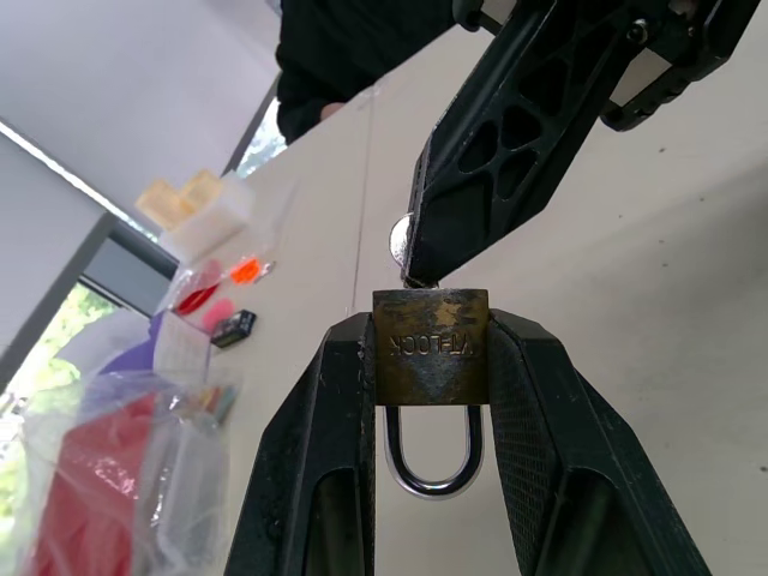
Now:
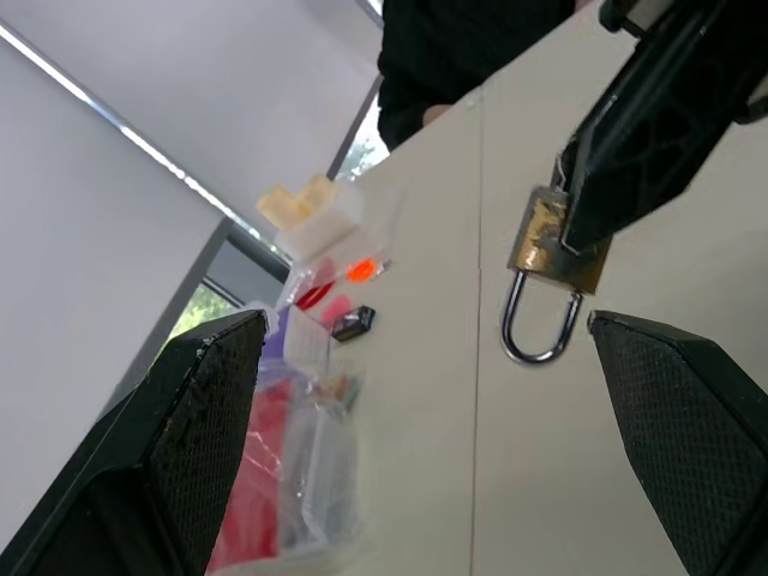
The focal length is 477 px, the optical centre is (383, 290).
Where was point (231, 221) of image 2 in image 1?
[115, 218]
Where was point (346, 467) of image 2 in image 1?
[213, 483]
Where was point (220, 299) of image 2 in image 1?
[103, 300]
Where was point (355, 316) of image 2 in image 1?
[236, 320]
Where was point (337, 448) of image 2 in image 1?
[204, 463]
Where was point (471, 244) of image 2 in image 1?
[351, 246]
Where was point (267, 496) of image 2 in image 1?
[121, 522]
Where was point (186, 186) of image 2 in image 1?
[59, 178]
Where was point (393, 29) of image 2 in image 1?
[290, 24]
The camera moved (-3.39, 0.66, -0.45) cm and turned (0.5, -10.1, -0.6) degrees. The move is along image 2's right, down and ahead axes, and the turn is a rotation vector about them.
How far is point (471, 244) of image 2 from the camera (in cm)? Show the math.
Match in image 1: (351, 246)
Lens distortion: small
Without the rotation = (351, 246) rotated by (-0.5, 10.1, 0.6) degrees = (436, 250)
Parallax in x = 436 - 471 = -35 px
Pixels from centre = 436 - 383 = 53 px
Depth = (focal length × move right - pixels from centre × move ahead) / parallax = (477 × (-3.39) - 53 × (-0.45)) / (-35) = (-1617.03 - (-23.85)) / (-35) = -1593.18 / (-35) = 45.5 cm
